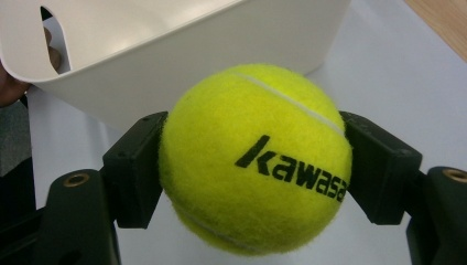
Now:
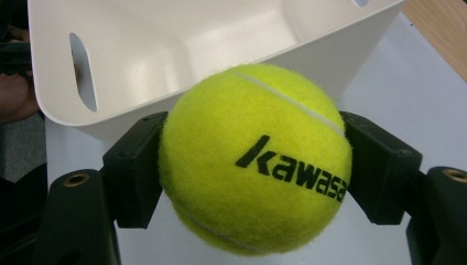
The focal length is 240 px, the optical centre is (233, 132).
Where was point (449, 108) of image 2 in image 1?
[432, 70]
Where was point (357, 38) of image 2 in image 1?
out of view
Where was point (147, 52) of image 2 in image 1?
[127, 31]
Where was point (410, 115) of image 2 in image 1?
[393, 79]
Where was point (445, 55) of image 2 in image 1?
[427, 20]
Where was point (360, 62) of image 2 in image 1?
[336, 20]
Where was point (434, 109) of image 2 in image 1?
[417, 72]
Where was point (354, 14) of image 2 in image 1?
out of view
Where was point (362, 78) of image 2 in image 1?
[345, 46]
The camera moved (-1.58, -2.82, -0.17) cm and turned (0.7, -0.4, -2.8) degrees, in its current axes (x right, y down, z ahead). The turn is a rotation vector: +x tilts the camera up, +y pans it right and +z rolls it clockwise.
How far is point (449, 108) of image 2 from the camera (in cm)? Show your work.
Same point in image 1: (432, 70)
Lens distortion: small
Without the rotation = (432, 70) rotated by (-0.7, 0.4, 2.8) degrees = (437, 83)
Disparity in y = 83 − 108 = -25 px
Pixels from centre = 83 − 132 = -49 px
Depth = (focal length × move down − pixels from centre × move ahead) / disparity = (240 × (-2.82) − (-49) × (-0.17)) / (-25) = (-676.8 − 8.33) / (-25) = -685.13 / (-25) = 27.4 cm
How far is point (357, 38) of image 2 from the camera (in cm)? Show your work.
Same point in image 1: out of view, so can't triangulate
Depth ≈ 16.0 cm
